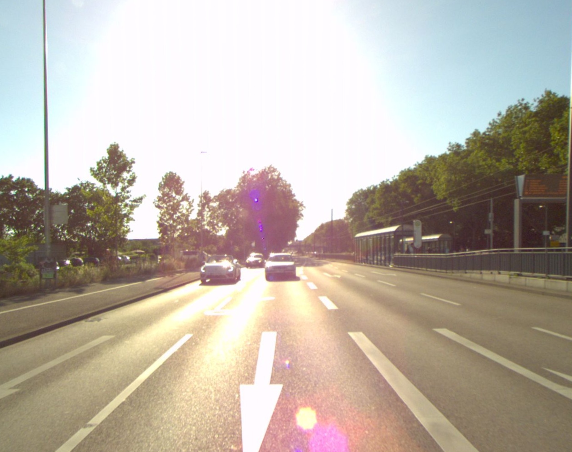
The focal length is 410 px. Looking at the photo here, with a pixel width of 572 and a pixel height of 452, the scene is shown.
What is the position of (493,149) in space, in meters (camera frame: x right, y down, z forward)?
(26.62, -9.61, 55.80)

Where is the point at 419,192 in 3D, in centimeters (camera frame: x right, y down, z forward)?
(2302, -551, 7368)

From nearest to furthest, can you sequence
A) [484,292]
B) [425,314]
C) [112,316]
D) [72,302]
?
[425,314], [112,316], [72,302], [484,292]

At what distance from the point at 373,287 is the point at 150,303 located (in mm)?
9160

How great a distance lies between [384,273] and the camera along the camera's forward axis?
89.7 feet

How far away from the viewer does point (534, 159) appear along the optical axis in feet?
147

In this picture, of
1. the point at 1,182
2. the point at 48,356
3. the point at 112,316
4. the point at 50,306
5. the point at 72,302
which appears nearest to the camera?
the point at 48,356

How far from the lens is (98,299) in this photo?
44.4 feet

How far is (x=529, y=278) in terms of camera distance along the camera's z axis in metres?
13.9

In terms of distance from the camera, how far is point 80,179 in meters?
77.3

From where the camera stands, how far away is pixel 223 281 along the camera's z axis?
22.5 meters

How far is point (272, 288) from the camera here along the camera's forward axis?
18.2 m

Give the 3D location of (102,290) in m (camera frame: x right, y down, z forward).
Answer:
(-7.46, 2.63, 16.22)

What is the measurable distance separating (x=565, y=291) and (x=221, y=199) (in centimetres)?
7029

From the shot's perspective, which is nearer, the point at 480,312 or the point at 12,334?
the point at 12,334

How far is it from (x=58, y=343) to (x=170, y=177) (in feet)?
103

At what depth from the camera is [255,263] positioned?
134ft

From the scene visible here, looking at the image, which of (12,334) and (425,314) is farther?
(425,314)

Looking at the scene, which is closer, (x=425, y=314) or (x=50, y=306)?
(x=425, y=314)

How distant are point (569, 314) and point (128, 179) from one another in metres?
23.6

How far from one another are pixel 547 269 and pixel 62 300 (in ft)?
50.3

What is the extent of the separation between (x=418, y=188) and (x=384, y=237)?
150 feet

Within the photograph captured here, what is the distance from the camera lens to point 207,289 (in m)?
17.7
